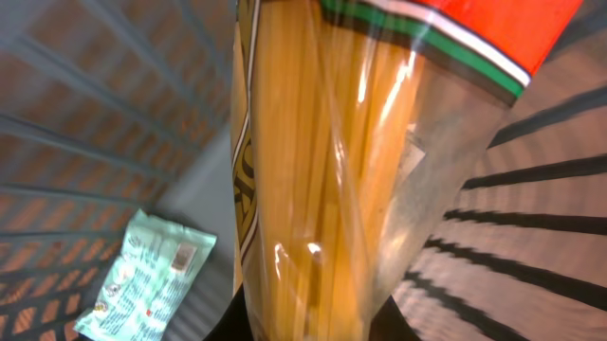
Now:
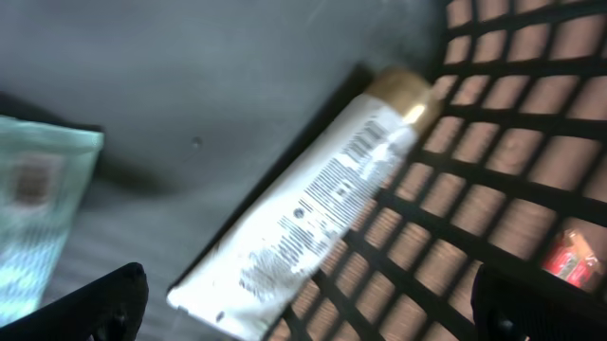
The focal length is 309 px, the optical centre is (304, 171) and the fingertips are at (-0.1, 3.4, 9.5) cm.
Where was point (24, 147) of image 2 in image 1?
[183, 241]
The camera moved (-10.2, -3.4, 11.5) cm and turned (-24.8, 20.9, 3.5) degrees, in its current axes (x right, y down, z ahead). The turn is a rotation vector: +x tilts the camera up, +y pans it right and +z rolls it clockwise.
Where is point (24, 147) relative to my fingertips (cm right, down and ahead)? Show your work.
In image 1: (183, 241)
Lens distortion: small
Corrected for the turn = (183, 241) rotated by (24.8, -20.9, -3.5) degrees = (26, 117)
Parallax in y = 117 − 147 = -30 px
Pixels from centre = 117 − 171 = -54 px
Depth = (focal length × move down − pixels from centre × move ahead) / parallax = (309 × (-3.4) − (-54) × 11.5) / (-30) = (-1050.6 − (-621)) / (-30) = -429.6 / (-30) = 14.3 cm
Right of the camera ≈ -13.2 cm
Down from the camera ≈ -1.1 cm
From the fingertips = (right, down, depth) − fingertips = (-13.2, -1.1, 14.3) − (-0.1, 3.4, 9.5) = (-13.1, -4.5, 4.8) cm
Would the fingertips close on that exact spot? no
